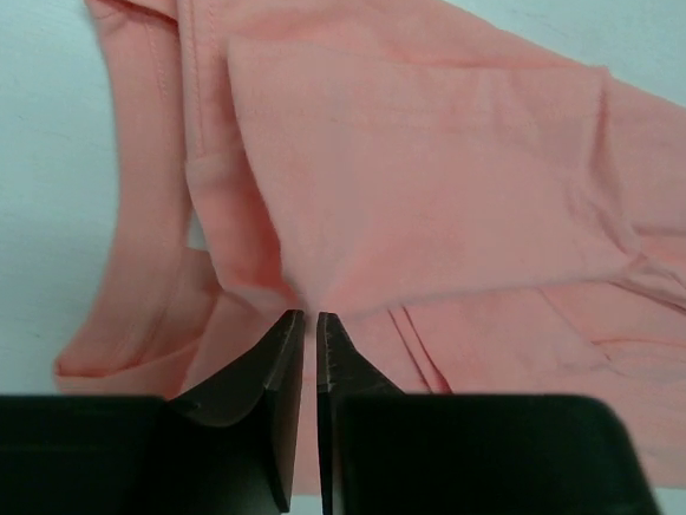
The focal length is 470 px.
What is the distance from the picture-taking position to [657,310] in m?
0.260

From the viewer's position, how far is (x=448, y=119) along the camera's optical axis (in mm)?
207

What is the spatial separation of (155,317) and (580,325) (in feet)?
0.695

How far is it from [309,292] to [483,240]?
3.47 inches

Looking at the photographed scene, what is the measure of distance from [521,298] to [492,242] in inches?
1.49

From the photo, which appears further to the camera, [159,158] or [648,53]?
[648,53]

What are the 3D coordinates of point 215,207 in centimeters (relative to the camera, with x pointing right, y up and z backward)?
(-5.0, 2.0, -18.2)

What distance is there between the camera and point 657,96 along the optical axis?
235 mm

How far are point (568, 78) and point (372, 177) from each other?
10.6 cm

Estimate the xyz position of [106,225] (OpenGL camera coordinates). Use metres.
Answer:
(-0.094, 0.013, -0.181)

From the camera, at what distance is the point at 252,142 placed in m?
0.171

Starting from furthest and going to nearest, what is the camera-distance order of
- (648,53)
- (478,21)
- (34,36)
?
(648,53)
(478,21)
(34,36)

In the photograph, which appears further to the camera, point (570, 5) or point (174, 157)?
point (570, 5)

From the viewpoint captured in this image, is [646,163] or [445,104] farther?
[646,163]

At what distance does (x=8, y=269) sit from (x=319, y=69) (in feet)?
0.474

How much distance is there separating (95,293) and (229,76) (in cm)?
10.2

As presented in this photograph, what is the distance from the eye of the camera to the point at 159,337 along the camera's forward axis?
19.2cm

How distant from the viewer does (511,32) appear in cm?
21.1

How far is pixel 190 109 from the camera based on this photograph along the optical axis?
0.173 metres

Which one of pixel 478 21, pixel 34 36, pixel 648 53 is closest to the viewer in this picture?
pixel 34 36

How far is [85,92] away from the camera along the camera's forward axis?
17.0 centimetres

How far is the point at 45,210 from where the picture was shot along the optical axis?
0.174m

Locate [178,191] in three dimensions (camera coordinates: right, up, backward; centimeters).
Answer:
(-6.7, 2.7, -18.6)
